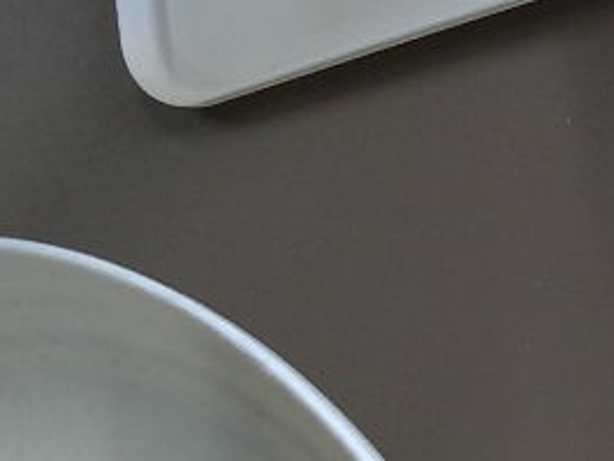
Q: depth of the spot at pixel (286, 455)
[a] 0.35 m
[b] 0.18 m
A: b
Q: Tell me whether the spot at pixel (174, 214) is closer to the camera than the spot at pixel (547, 413).
[a] No
[b] Yes
A: a
Q: i need the depth for the spot at pixel (585, 119)
[a] 0.60 m
[b] 0.21 m
[c] 0.35 m
A: c
Q: distance from camera to the spot at pixel (534, 12)?
[a] 0.76 m
[b] 0.37 m
[c] 0.18 m
[d] 1.55 m
A: b
